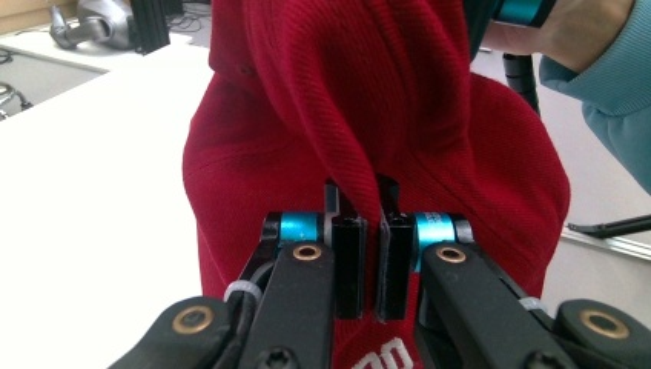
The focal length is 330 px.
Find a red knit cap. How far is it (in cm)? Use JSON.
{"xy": [346, 99], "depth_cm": 10.4}
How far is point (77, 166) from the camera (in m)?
0.316
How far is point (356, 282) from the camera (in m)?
0.085
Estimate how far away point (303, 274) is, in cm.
6.6
